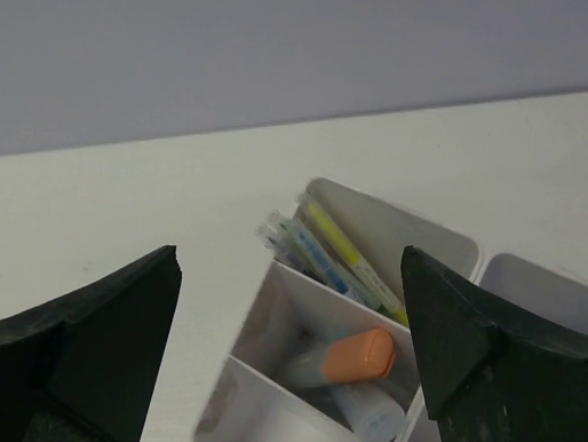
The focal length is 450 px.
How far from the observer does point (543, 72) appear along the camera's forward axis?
0.396 m

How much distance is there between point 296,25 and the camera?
35.3 centimetres

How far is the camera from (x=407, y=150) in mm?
407

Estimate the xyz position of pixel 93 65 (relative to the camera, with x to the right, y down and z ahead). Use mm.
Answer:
(-173, -134, 384)

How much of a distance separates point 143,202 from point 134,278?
1.060ft

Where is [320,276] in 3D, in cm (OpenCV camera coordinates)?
(1.4, 2.9, 23.9)

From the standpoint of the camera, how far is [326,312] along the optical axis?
9.81 inches

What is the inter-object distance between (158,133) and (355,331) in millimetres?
310

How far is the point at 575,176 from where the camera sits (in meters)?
0.366

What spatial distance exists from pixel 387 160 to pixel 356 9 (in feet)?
0.433

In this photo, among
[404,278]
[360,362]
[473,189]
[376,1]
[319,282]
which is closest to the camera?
[404,278]

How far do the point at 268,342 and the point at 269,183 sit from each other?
0.578 ft

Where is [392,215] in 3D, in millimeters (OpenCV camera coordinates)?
(50, -3, 227)

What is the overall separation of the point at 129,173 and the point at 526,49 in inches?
15.09

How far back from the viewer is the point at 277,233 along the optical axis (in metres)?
0.229

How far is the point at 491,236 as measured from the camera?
35.0cm

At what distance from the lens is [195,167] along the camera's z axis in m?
0.434

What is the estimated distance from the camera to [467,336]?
0.291ft

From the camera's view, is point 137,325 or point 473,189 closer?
point 137,325

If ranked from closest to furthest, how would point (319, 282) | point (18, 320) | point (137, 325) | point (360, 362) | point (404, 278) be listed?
point (18, 320) → point (137, 325) → point (404, 278) → point (360, 362) → point (319, 282)

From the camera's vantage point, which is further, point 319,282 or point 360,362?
point 319,282

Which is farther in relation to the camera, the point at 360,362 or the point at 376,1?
the point at 376,1

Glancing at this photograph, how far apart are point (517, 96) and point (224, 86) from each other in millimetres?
280
